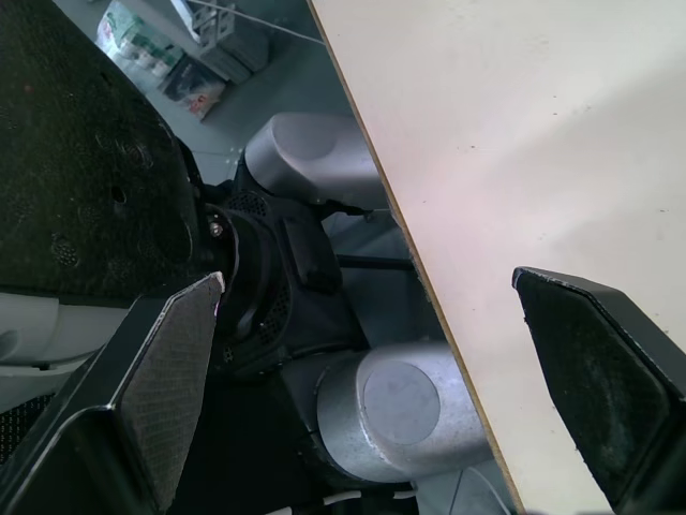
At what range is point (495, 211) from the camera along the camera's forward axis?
15.8 centimetres

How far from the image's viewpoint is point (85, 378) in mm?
62

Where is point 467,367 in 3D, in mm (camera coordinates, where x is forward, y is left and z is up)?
(149, -44, -40)

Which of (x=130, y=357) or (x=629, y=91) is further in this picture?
(x=629, y=91)

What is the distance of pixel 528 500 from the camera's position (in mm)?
129

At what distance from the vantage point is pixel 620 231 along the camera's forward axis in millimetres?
133

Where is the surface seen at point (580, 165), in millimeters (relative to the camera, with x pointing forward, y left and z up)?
(145, -83, 31)

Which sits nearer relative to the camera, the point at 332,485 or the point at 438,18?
the point at 438,18

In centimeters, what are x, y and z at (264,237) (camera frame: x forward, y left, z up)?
(33.4, 6.3, 1.3)

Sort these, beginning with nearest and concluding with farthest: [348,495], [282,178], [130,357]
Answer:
[130,357] → [348,495] → [282,178]

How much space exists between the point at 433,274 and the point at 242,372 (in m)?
0.200

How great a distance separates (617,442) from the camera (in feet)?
0.225

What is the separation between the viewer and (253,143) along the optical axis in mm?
425

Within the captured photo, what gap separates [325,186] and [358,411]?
211 millimetres

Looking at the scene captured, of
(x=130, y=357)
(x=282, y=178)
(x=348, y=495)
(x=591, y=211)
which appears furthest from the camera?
(x=282, y=178)

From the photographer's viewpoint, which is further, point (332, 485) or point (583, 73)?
point (332, 485)

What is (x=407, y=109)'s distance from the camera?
7.61 inches

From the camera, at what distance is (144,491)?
0.064 meters

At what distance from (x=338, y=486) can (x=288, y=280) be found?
15.8 centimetres

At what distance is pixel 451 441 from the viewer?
274mm

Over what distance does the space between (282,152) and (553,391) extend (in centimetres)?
34.6

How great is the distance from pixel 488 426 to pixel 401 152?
0.117 meters

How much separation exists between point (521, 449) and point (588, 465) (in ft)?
0.206
